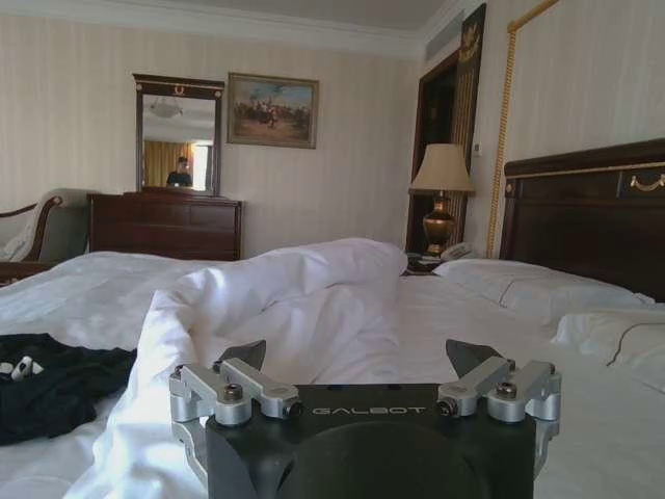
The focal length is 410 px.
### how far away is the point at 314,164 from the camera in this shot
(Unit: meters)
approx. 3.80 m

### How far off is the point at 557,104 from the point at 520,51? (Unit: meters)
approx. 0.52 m

### Am I right that the point at 557,104 is closer to the camera than the point at 75,59, or not?
yes

### For this photo, is the point at 520,51 or the point at 53,28 closer to the camera?
the point at 520,51

### Between the point at 53,28 and the point at 484,42, how far is it? (Unit: meters)
approx. 3.38 m

### Give me the range from the camera to the point at 115,31. (Unit: meters)
approx. 3.40 m

### Camera distance of the point at 484,42? (Unit: meters)
approx. 2.65 m

